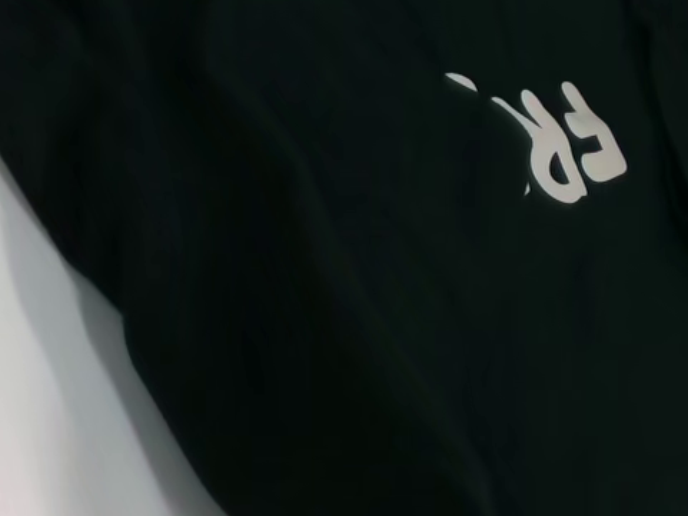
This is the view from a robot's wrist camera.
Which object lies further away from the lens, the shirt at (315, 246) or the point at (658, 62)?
The point at (658, 62) is the more distant one.
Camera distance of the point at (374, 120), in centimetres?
Close to 28.7 centimetres.
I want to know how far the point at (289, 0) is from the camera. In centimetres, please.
Looks like 28.6 centimetres.
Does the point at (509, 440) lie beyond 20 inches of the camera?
no
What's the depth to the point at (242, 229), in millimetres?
Its depth is about 211 millimetres.
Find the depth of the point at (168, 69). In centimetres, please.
The depth is 23.1 centimetres.
